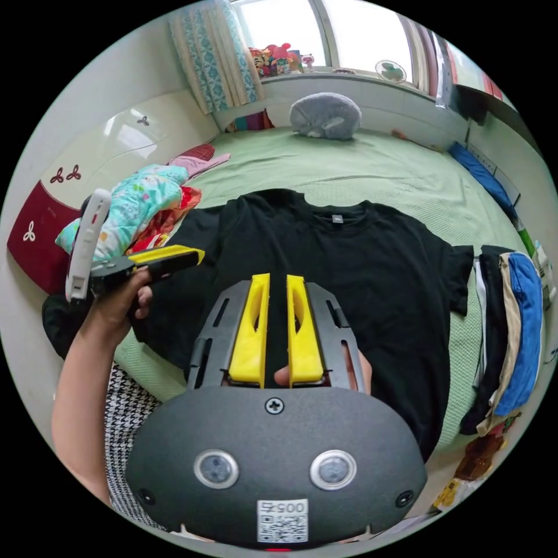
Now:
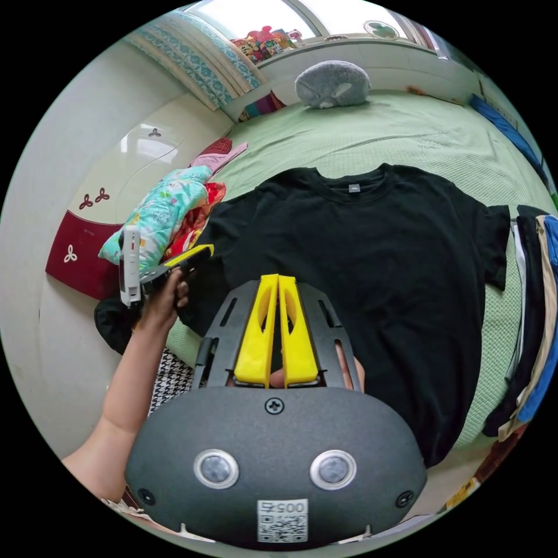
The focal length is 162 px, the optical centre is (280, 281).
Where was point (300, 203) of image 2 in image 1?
[284, 225]
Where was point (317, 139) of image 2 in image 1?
[302, 165]
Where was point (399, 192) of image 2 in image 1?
[377, 228]
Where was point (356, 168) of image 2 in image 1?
[338, 200]
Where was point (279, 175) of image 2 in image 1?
[264, 192]
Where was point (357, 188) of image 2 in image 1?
[340, 219]
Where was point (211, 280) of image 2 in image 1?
[178, 293]
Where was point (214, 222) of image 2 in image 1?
[190, 227]
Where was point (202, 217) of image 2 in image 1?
[171, 221]
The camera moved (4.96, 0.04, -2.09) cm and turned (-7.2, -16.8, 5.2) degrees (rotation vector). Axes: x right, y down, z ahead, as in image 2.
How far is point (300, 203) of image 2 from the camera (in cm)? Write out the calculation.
Same point in image 1: (284, 225)
Lens distortion: small
Without the rotation = (284, 225) rotated by (7.2, 16.8, -5.2) degrees = (328, 195)
Parallax in x = 328 - 300 = 28 px
Pixels from centre = 328 - 280 = 48 px
Depth = (focal length * move right - pixels from centre * move ahead) / parallax = (162 * 4.96 - 48 * (-2.09)) / 28 = (803.52 - (-100.32)) / 28 = 903.84 / 28 = 32.3 cm
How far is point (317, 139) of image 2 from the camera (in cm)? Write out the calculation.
Same point in image 1: (302, 165)
Lens distortion: too large to triangulate
Depth by eye: about 46.3 cm
